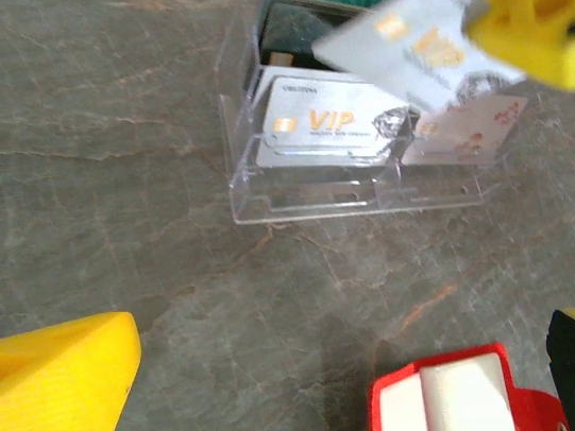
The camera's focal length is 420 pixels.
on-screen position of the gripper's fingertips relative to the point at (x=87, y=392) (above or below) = above
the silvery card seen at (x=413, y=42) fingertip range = 0.099 meters
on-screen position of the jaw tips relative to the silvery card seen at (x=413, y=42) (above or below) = below
